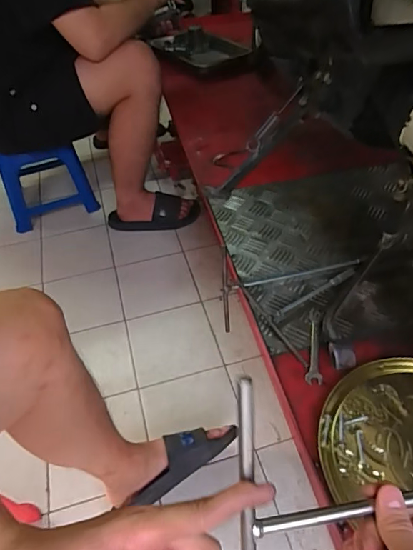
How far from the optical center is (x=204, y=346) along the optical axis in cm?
103.2

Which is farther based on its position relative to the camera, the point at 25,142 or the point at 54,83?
the point at 25,142

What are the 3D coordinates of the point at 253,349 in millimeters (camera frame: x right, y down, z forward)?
(112, 178, 1033)

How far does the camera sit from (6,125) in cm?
112.4

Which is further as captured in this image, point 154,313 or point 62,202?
point 62,202

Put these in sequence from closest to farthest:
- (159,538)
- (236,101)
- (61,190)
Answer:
(159,538), (236,101), (61,190)

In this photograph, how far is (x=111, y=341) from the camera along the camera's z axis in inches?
41.53

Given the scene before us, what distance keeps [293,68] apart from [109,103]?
0.54 meters

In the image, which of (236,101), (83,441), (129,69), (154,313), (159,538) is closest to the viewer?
(159,538)

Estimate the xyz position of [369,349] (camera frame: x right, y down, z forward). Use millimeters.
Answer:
(233, 107, 620)

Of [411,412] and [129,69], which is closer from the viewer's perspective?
[411,412]

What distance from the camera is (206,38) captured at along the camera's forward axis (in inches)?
58.96

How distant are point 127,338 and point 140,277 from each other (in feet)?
0.69

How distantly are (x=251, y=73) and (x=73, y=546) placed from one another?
1362 millimetres

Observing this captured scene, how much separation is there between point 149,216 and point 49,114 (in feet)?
1.28

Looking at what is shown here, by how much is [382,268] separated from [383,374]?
0.681 ft

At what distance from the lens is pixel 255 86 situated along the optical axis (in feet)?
4.14

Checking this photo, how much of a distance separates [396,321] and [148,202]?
0.85 m

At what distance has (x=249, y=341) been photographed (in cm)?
104.8

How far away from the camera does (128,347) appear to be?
3.433 feet

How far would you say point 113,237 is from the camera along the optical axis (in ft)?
4.32

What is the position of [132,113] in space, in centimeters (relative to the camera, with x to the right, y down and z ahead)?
(-18.2, -39.9, 106.7)

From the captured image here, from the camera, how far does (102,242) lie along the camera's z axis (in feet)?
4.27
